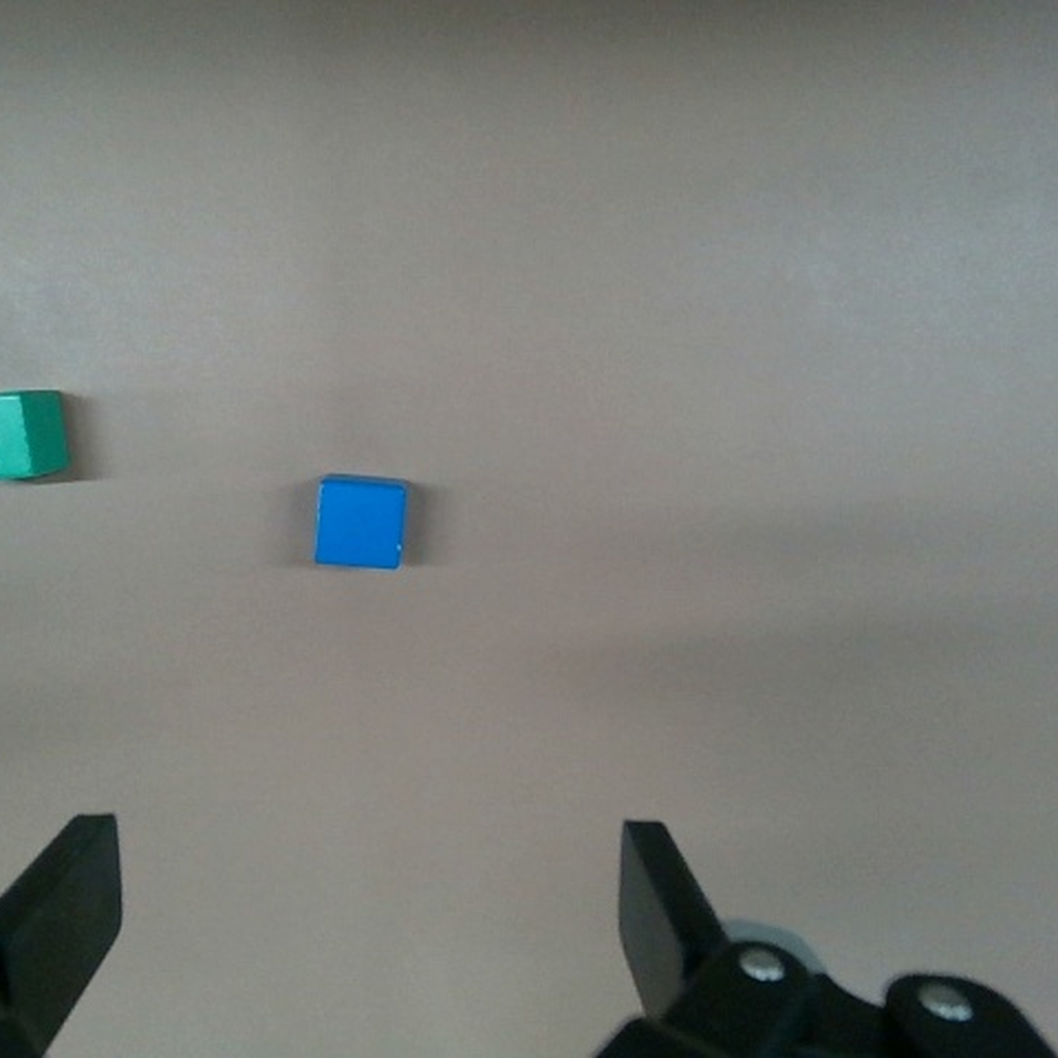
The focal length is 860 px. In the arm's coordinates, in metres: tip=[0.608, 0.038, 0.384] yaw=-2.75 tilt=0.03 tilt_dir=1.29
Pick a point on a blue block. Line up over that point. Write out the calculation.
Blue block: pixel (358, 508)
Going straight down, the gripper lands at: (422, 542)
Error right in the picture ≈ -0.036 m
Error up in the picture ≈ 0.029 m
Picture right, in the arm's axes = (cos(yaw), sin(yaw)) = (cos(-2.75), sin(-2.75)) = (-0.924, -0.382)
Picture up, in the arm's axes = (-sin(yaw), cos(yaw)) = (0.382, -0.924)
Move = error right * picture right + error up * picture up = -0.036 * (-0.924, -0.382) + 0.029 * (0.382, -0.924) = (0.044, -0.013) m
Goal = tip + move = (0.608, 0.038) + (0.044, -0.013) = (0.652, 0.025) m
Distance to move = sqrt(0.044^2 + (-0.013)^2) = 0.046 m
Lined up before the move (within 0.02 m)? 0.046 >= 0.02, so no
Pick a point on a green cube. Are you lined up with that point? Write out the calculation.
Green cube: pixel (1, 435)
Going straight down, the gripper lands at: (422, 542)
Error right in the picture ≈ -0.241 m
Error up in the picture ≈ 0.074 m
Picture right, in the arm's axes = (cos(yaw), sin(yaw)) = (cos(-2.75), sin(-2.75)) = (-0.924, -0.382)
Picture up, in the arm's axes = (-sin(yaw), cos(yaw)) = (0.382, -0.924)
Move = error right * picture right + error up * picture up = -0.241 * (-0.924, -0.382) + 0.074 * (0.382, -0.924) = (0.251, 0.024) m
Goal = tip + move = (0.608, 0.038) + (0.251, 0.024) = (0.859, 0.062) m
Distance to move = sqrt(0.251^2 + 0.024^2) = 0.252 m
Lined up (within 0.02 m)? 0.252 >= 0.02, so no
